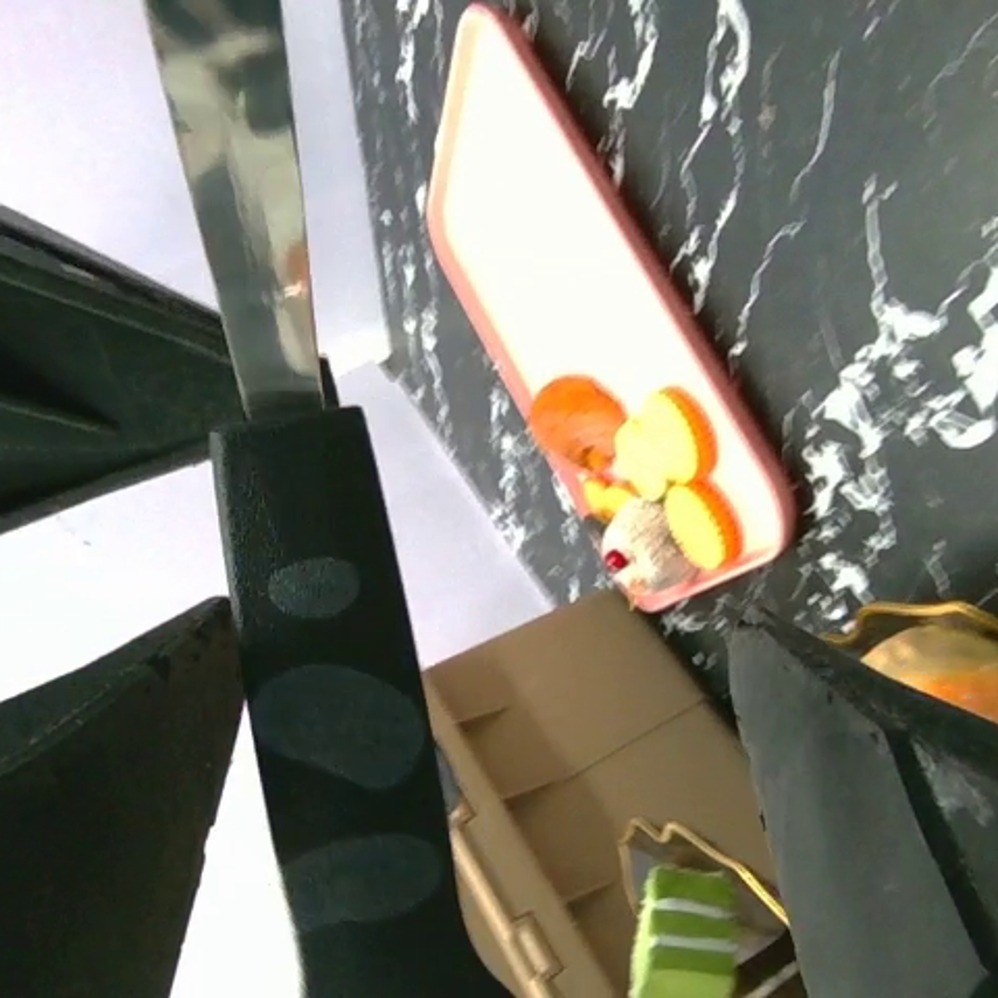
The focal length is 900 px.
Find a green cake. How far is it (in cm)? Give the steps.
Pixel: (683, 926)
Edges: (637, 931), (737, 931)
Span in the image = 737 − 637 = 100 px
Actual span ≈ 3.1 cm
Distance = focal length × actual span ÷ span in the image = 900 × 3.1 ÷ 100 = 27.9 cm
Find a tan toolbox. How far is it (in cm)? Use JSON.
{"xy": [572, 728], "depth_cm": 54.3}
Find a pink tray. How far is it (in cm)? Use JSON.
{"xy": [552, 269], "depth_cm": 50.3}
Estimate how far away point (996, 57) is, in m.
0.23
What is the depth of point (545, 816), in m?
0.51
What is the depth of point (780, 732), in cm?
12.2
